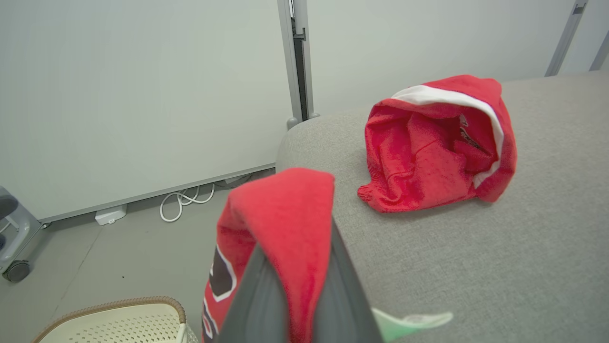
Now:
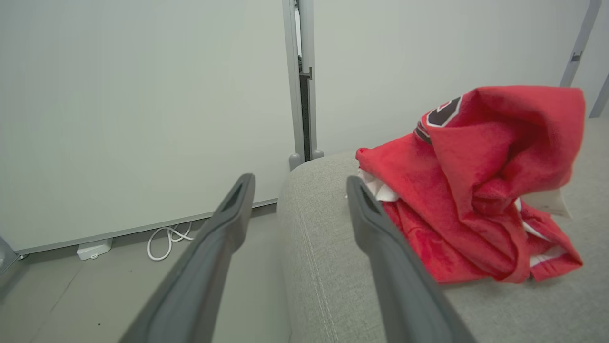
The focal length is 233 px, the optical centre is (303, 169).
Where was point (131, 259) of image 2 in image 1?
[145, 222]
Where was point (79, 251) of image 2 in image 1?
[97, 217]
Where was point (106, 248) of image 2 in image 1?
[122, 214]
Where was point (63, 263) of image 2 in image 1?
[84, 229]
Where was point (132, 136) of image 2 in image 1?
[134, 106]
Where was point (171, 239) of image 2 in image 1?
[181, 203]
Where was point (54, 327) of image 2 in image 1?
[82, 282]
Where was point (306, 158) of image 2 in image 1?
[303, 120]
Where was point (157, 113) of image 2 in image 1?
[156, 81]
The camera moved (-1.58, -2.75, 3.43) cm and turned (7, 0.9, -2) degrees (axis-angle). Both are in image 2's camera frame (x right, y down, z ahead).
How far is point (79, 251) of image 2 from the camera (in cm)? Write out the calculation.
Same point in image 1: (97, 217)
Lens distortion: too large to triangulate
Estimated depth ≈ 72.1 cm
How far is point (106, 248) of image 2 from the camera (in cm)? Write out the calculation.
Same point in image 1: (122, 214)
Lens distortion: too large to triangulate
Estimated depth ≈ 75.3 cm
